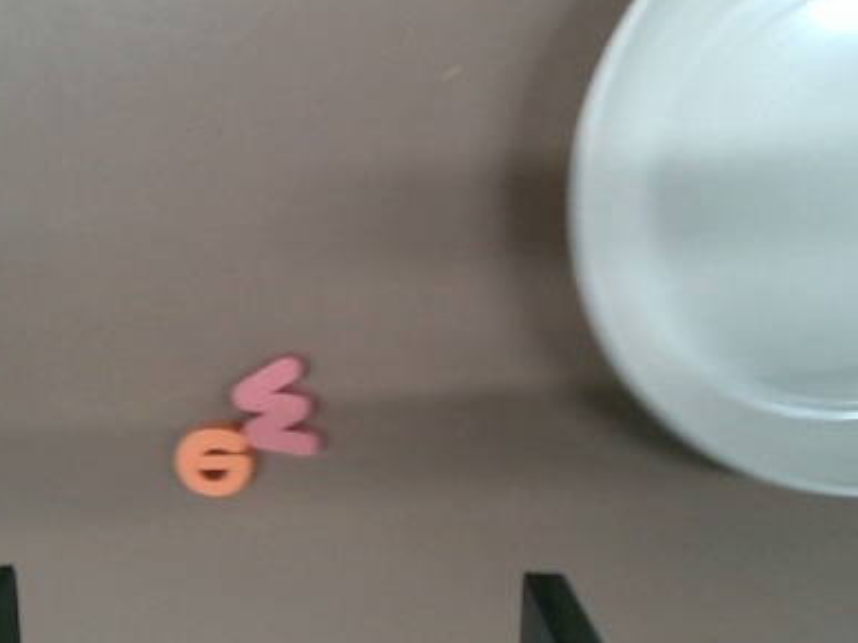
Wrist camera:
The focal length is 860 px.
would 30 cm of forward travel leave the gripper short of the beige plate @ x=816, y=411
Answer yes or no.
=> no
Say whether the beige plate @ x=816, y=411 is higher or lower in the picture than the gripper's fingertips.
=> higher
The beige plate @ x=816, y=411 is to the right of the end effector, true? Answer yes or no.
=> yes
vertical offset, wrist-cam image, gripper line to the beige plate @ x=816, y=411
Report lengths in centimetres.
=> 0.4 cm up
